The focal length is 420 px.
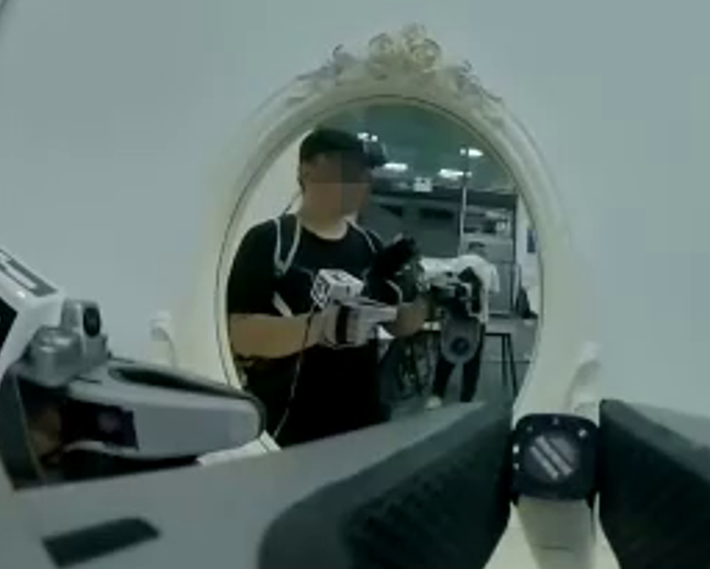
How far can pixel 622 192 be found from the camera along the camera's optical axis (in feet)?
1.638

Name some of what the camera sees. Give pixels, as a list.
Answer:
- oval mirror (400, 265)

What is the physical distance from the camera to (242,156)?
59.2cm

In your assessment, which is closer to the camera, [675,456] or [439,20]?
[675,456]

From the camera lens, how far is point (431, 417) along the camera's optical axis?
0.355 ft

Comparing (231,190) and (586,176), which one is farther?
(231,190)

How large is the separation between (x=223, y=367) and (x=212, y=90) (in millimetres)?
377

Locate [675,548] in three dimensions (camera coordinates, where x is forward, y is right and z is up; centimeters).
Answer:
(6.4, 5.6, -5.8)

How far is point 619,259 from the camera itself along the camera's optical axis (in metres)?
0.503

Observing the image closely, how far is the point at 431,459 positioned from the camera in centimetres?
8.6

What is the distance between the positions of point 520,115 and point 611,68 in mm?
180

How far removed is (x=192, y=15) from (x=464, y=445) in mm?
738

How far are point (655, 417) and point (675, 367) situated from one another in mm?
568

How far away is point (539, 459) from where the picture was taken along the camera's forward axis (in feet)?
0.322

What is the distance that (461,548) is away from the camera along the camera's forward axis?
0.093m

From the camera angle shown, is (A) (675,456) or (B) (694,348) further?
(B) (694,348)

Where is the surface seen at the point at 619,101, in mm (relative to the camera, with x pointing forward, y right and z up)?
(494, 375, 273)

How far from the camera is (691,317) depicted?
0.484 metres
